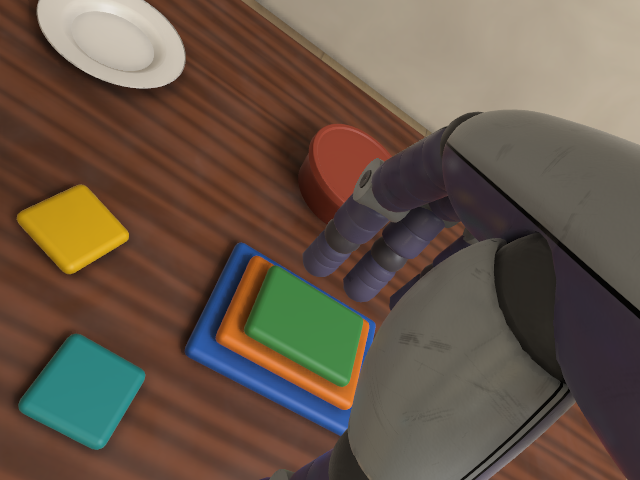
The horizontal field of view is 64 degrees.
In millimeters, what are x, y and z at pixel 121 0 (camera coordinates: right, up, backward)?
(-208, 251, -532)

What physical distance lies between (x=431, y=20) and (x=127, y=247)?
196.4 centimetres

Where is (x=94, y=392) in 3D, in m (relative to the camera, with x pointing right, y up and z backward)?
(-0.149, -0.101, -0.335)

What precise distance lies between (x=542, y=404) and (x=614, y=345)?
0.072ft

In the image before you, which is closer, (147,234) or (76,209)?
(76,209)

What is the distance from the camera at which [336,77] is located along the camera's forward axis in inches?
27.85

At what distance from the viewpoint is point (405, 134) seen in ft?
2.397

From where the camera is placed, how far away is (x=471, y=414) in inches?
3.17

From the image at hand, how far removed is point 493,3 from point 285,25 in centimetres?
85.5

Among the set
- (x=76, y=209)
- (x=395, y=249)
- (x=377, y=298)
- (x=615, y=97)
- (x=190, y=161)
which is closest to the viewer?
(x=395, y=249)

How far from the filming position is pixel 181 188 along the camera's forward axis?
1.546 ft

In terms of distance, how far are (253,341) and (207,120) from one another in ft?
0.830

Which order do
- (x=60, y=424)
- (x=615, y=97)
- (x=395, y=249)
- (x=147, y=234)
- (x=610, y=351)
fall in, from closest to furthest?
(x=610, y=351)
(x=395, y=249)
(x=60, y=424)
(x=147, y=234)
(x=615, y=97)

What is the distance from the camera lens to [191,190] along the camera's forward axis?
0.476m

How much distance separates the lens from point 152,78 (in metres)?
0.501

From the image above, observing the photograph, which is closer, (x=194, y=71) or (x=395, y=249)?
(x=395, y=249)

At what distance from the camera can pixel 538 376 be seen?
3.01 inches

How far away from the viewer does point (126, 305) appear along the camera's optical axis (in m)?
0.389

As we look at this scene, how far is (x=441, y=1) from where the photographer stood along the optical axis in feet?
6.536

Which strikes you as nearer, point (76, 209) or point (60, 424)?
point (60, 424)

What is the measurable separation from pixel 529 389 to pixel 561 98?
2382mm

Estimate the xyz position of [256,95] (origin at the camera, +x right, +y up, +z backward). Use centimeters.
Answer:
(-7.4, 16.9, -59.5)

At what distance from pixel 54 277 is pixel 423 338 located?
35.6 centimetres
